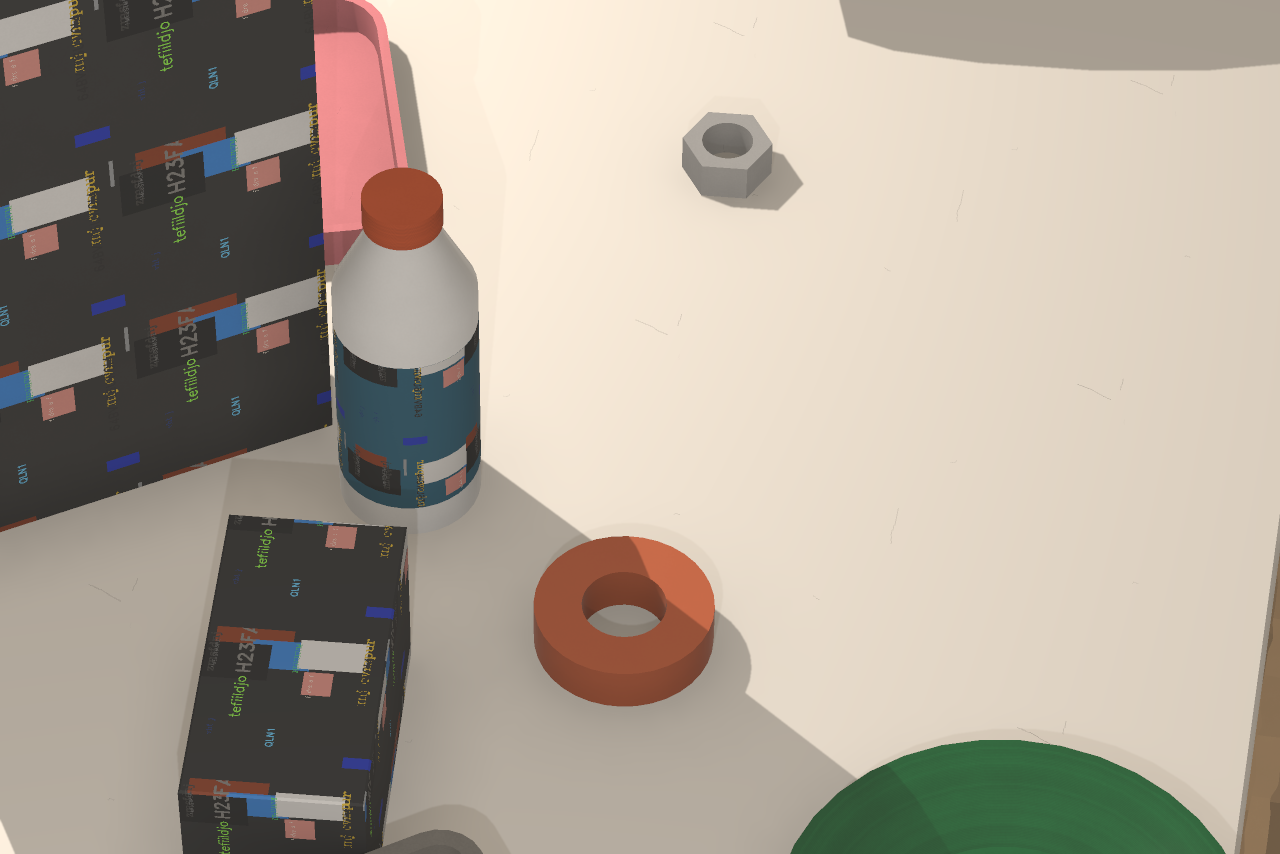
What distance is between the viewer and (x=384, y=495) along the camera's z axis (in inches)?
74.07

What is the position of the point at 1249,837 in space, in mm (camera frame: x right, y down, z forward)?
(329, 222, 2662)

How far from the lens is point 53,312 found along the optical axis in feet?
5.975

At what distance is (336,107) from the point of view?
2051mm

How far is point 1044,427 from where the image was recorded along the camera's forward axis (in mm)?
1938

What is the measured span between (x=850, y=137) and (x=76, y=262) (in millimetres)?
384

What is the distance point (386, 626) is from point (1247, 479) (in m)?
0.365

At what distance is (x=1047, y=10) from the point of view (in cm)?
210.1

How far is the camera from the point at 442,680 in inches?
72.71

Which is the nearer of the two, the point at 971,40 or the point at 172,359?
the point at 172,359

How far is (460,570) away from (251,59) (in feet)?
0.749

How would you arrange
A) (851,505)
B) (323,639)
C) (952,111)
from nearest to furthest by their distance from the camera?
(323,639) < (851,505) < (952,111)

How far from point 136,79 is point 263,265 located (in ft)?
0.396

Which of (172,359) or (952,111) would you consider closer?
(172,359)

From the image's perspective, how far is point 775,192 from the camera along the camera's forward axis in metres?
2.025

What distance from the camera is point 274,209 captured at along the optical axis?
1.834 m

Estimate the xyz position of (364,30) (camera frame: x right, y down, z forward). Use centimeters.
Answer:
(-11.6, -16.7, 207.8)

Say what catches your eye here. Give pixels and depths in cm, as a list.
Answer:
- bottle (406, 361): 182.5 cm
